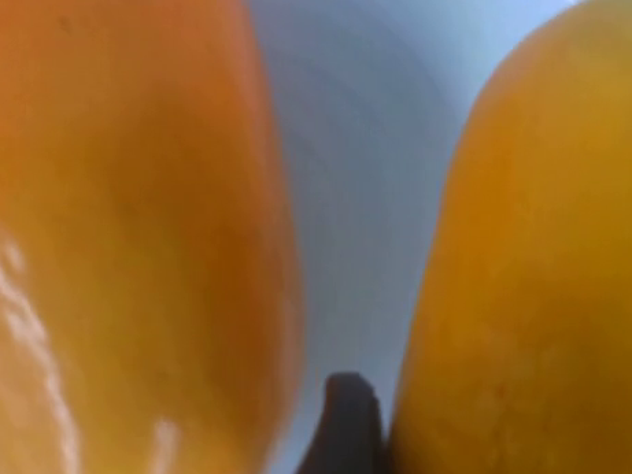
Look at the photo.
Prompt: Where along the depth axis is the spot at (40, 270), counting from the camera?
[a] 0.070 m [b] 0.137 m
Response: b

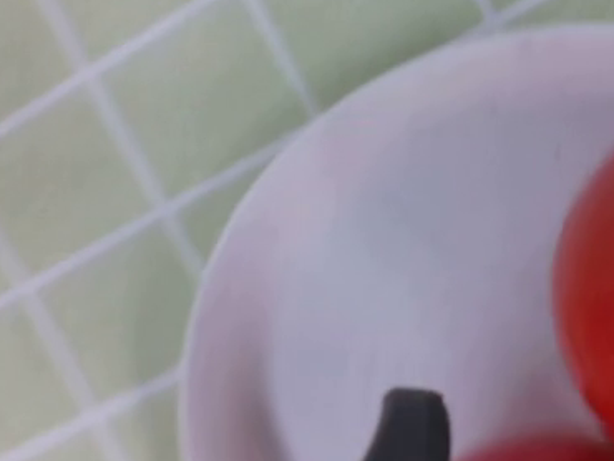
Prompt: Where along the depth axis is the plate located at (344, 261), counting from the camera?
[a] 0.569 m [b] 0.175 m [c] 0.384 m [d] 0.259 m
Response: d

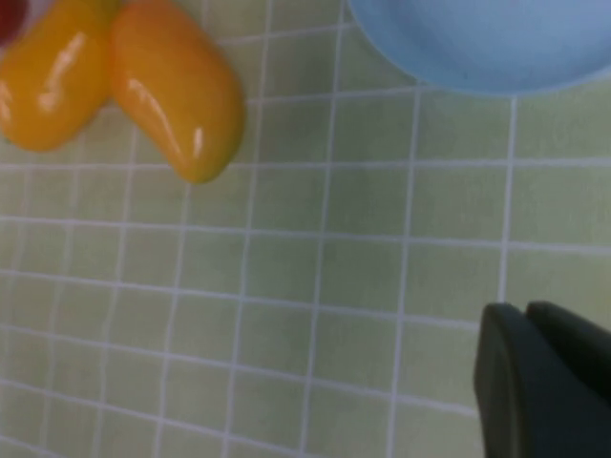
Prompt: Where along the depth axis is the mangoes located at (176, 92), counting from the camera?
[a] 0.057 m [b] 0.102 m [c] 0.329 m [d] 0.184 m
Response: c

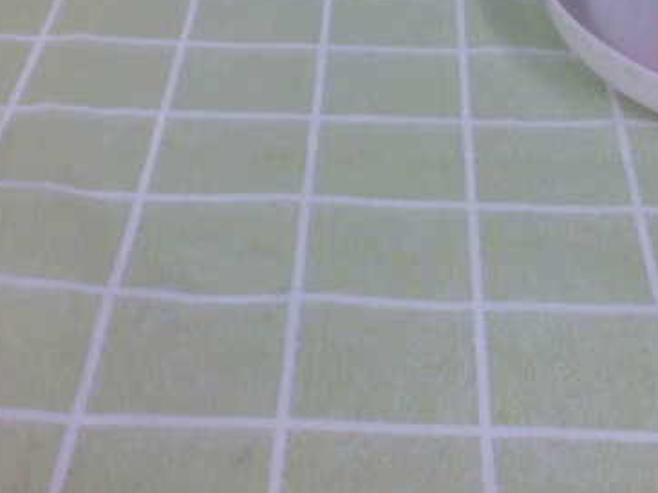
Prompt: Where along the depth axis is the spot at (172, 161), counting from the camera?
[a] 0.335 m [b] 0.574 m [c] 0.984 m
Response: a

